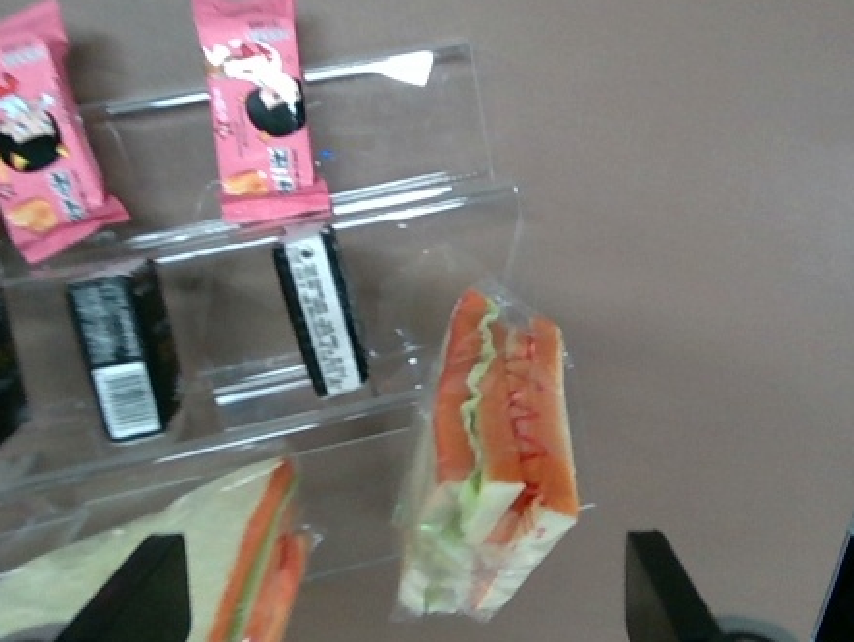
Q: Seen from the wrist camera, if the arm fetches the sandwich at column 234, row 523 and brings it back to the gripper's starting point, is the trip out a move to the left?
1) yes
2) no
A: 1
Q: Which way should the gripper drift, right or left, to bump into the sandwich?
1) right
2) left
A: 2
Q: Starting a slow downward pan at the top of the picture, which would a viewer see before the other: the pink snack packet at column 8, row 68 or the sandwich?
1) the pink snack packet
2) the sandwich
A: 1
